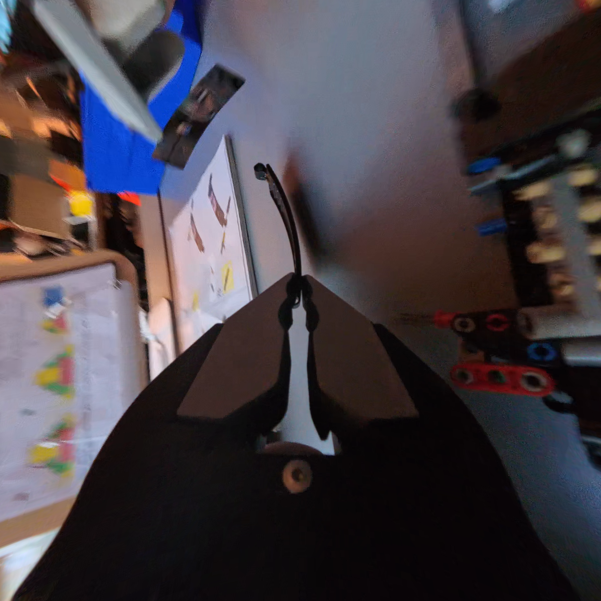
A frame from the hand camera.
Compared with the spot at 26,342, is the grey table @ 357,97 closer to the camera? Yep
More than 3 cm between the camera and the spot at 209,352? Yep
